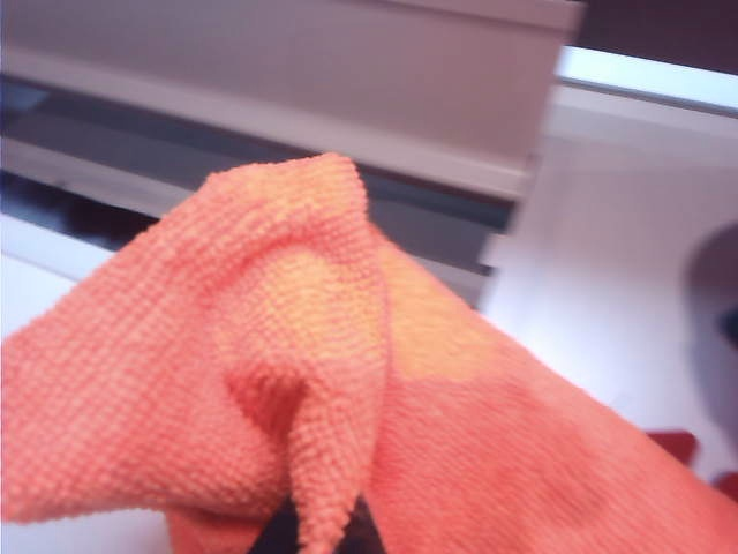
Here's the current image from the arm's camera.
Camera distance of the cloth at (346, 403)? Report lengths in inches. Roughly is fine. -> 4 inches
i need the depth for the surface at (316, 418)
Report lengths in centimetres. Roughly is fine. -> 9 centimetres
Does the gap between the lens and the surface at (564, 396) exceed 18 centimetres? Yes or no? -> no
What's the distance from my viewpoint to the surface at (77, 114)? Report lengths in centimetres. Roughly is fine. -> 23 centimetres
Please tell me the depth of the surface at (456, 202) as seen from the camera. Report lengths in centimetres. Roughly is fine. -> 19 centimetres
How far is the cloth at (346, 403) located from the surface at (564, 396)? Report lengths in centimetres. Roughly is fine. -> 6 centimetres
